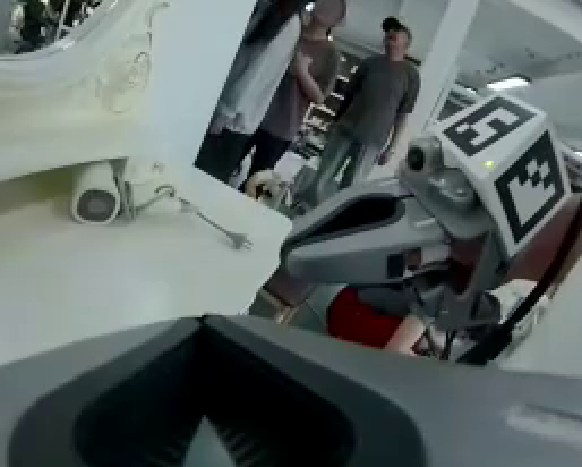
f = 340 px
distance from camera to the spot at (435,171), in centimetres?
24.8 cm
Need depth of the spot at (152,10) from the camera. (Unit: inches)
20.5 in
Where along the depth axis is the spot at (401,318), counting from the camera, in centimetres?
153.6 cm
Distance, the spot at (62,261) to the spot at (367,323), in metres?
1.419 m
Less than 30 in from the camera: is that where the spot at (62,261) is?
yes
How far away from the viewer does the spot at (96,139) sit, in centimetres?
49.5 cm
